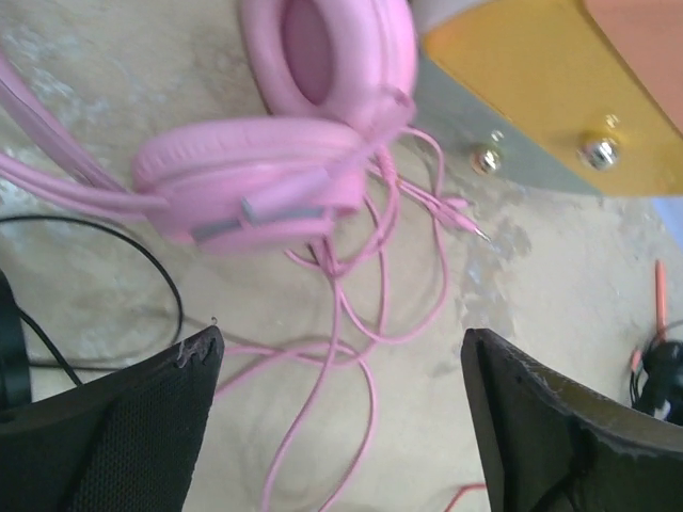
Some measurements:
Question: please estimate depth for the point at (x=241, y=276)
Options: 11 in | 7 in
Answer: 11 in

Question: The point at (x=91, y=337) vs the point at (x=366, y=254): is the first one farther from the camera?
Options: Yes | No
Answer: No

Question: Find the depth of the point at (x=245, y=163).
Options: 7 in | 11 in
Answer: 7 in

Question: How far from the camera would you say the point at (x=239, y=228) is?
Options: 2 in | 3 in | 8 in
Answer: 8 in

Question: What distance is the point at (x=682, y=296) from the camera at?
Options: 28 in | 59 in
Answer: 28 in

Question: How far does the camera sit from the point at (x=64, y=466)?
Options: 11 in | 21 in | 6 in | 3 in
Answer: 3 in

Question: Between the point at (x=245, y=163) and the point at (x=91, y=337), how far is it?
Options: 2 in | 5 in | 3 in | 9 in
Answer: 5 in

